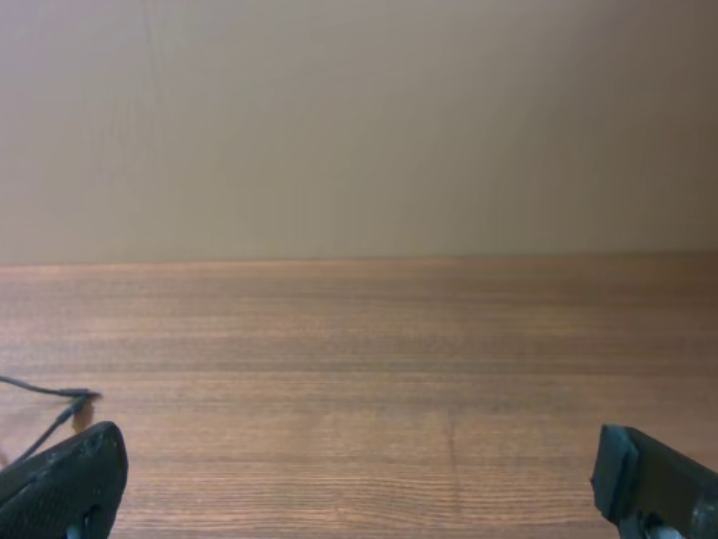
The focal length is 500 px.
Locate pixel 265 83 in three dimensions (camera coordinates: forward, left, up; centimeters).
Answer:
(54.8, 10.3, 20.5)

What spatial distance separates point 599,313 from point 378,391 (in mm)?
257

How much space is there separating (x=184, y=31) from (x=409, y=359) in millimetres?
411

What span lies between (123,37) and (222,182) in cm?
18.2

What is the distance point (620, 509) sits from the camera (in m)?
0.088

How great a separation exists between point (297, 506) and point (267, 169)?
39.6 centimetres

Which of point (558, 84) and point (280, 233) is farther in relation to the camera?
point (280, 233)

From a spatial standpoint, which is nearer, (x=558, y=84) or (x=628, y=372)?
(x=628, y=372)

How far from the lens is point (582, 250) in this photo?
640 millimetres

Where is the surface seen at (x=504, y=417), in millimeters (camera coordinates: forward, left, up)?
(369, -109, -110)

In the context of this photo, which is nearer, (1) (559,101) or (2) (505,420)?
(2) (505,420)

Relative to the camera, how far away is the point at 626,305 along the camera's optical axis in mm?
513

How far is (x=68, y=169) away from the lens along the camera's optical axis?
590 mm

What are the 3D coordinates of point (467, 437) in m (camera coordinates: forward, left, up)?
(0.352, -0.078, -0.119)

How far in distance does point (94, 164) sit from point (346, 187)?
0.981 feet

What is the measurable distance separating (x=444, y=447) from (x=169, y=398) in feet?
0.719

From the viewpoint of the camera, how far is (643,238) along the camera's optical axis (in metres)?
0.633

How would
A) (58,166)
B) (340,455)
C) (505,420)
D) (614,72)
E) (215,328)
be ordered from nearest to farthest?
(340,455) → (505,420) → (215,328) → (614,72) → (58,166)

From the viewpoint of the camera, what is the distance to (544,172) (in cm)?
59.3

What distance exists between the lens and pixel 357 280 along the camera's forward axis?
0.579 m

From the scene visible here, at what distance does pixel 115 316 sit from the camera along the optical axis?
519mm

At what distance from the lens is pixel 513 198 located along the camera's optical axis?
60.8cm

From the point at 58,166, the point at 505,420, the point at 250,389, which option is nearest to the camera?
the point at 505,420
